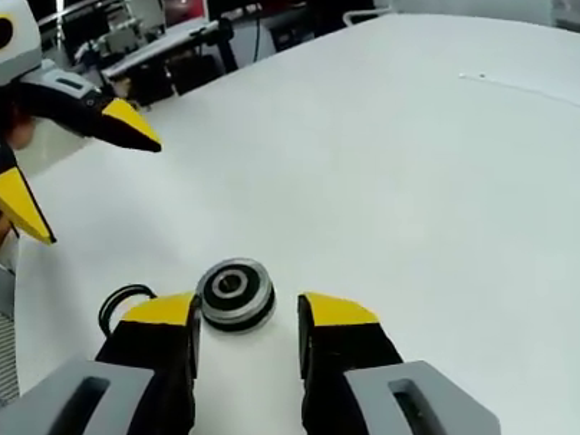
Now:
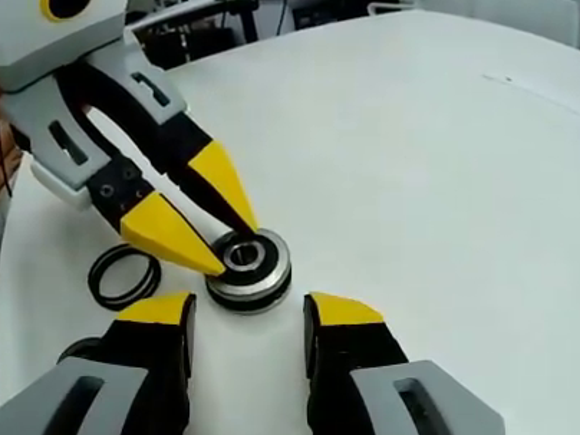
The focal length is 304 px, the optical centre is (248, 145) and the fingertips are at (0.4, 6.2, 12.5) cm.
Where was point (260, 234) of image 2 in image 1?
[243, 264]
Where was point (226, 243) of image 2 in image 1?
[213, 275]
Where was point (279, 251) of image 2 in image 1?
[260, 278]
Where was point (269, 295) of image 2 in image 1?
[255, 315]
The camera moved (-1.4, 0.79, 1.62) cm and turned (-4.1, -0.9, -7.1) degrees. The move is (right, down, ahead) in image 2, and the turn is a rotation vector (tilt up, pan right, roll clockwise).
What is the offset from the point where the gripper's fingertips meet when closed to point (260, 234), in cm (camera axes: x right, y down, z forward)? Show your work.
In image 1: (243, 264)
Lens distortion: too large to triangulate
Depth ≈ 14.3 cm
Right of the camera = (x - centre x) · depth / focal length = (260 - 248) · 14.3 / 304 = 0.6 cm
Down from the camera = (y - centre y) · depth / focal length = (234 - 145) · 14.3 / 304 = 4.2 cm
From the fingertips = (right, down, depth) - fingertips = (0.6, 4.2, 14.3) - (0.4, 6.2, 12.5) = (0.2, -2.0, 1.8) cm
Between the fingers? no
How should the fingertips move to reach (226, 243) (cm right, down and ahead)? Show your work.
In image 1: (213, 275)
Lens distortion: too large to triangulate
Depth ≈ 14.3 cm
Right of the camera ≈ -1.1 cm
Down from the camera ≈ 4.8 cm
From the fingertips = (right, down, depth) - fingertips = (-1.1, 4.8, 14.3) - (0.4, 6.2, 12.5) = (-1.5, -1.4, 1.8) cm
Between the fingers? no
